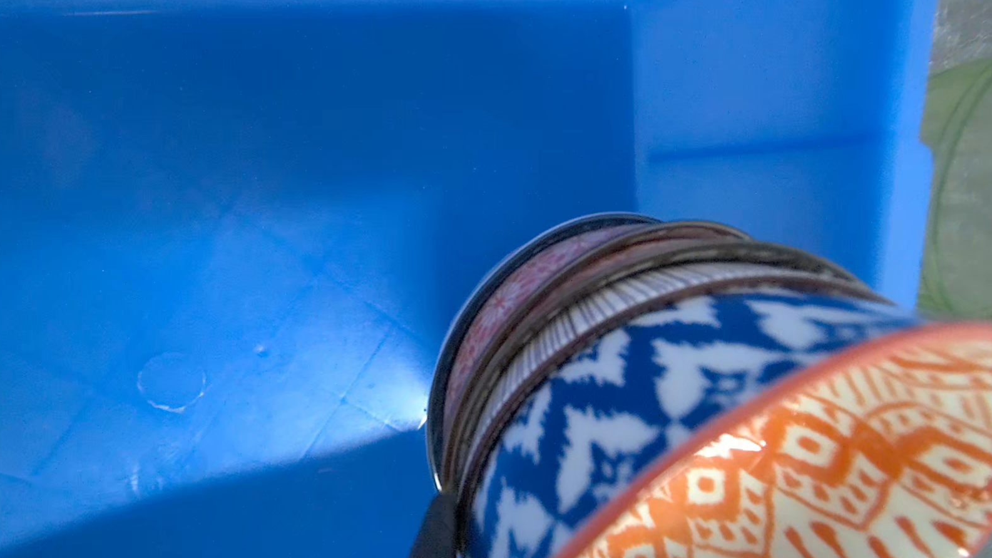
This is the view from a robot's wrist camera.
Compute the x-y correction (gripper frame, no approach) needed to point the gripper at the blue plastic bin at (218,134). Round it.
In the end effector's frame, pointing the fingers straight at the blue plastic bin at (218,134) calls for a shift of 8 cm left and 6 cm up.
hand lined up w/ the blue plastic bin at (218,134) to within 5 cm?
no
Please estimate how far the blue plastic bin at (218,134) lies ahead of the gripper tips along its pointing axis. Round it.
Projected onto the approach axis, the distance from the fingertips to the blue plastic bin at (218,134) comes to 9 cm.
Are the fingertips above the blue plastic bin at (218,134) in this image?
No.
